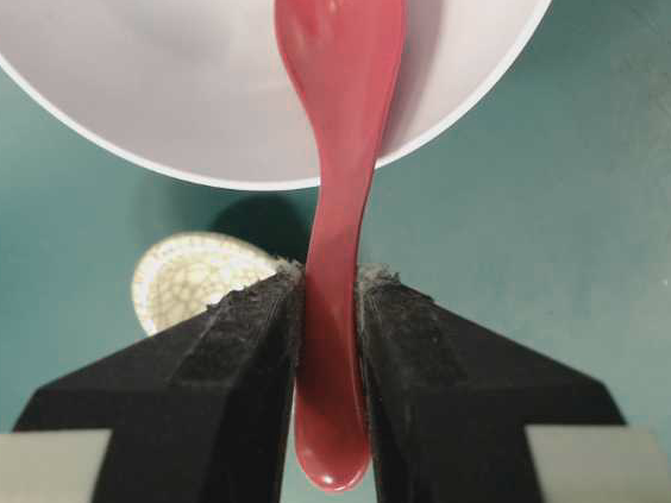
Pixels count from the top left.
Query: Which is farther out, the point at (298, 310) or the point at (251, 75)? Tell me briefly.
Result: The point at (251, 75) is further.
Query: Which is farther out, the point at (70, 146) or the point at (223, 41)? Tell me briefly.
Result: The point at (70, 146) is further.
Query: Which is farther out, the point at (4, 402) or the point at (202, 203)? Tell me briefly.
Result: The point at (4, 402) is further.
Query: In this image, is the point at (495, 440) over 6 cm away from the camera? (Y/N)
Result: Y
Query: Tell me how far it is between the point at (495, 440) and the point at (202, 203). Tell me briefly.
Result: Best guess: 22.6 cm.
